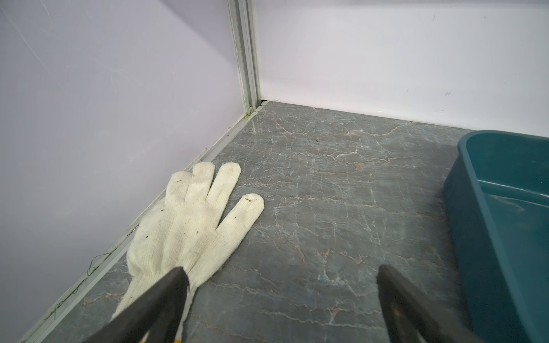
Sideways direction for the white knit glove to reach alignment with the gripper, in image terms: right.
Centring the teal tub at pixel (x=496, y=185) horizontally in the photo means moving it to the left.
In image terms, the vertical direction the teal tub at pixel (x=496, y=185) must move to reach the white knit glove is down.
